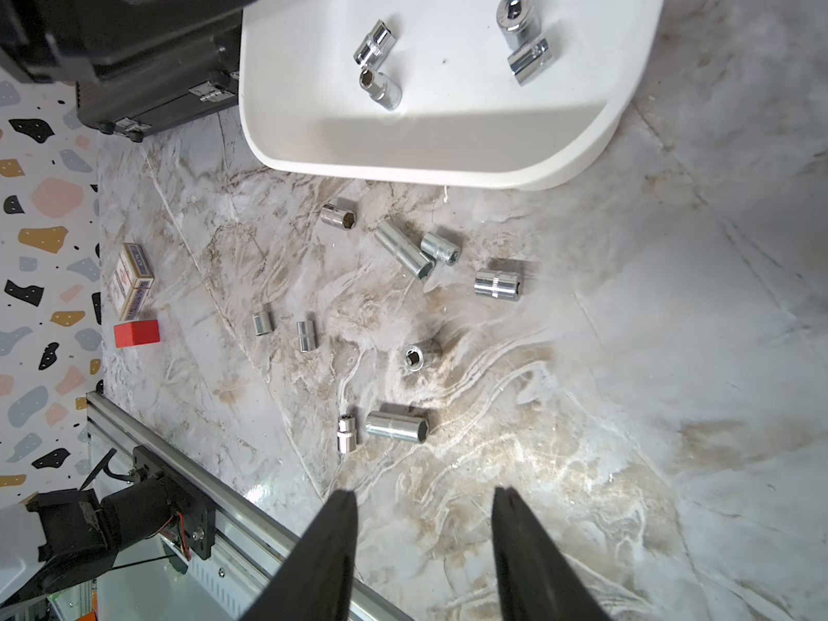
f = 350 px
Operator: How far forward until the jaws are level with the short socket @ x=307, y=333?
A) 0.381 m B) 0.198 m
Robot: B) 0.198 m
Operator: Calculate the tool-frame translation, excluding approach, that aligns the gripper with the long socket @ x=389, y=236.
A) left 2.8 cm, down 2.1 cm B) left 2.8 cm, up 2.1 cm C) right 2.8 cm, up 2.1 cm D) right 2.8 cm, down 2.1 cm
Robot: B) left 2.8 cm, up 2.1 cm
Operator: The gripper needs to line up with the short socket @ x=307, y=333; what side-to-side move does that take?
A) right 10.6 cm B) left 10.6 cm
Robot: B) left 10.6 cm
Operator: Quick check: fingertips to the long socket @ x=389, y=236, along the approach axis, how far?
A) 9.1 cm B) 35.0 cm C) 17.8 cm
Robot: C) 17.8 cm
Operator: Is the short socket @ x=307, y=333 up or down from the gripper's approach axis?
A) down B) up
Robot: A) down
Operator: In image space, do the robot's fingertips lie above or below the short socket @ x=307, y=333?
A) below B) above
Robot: A) below
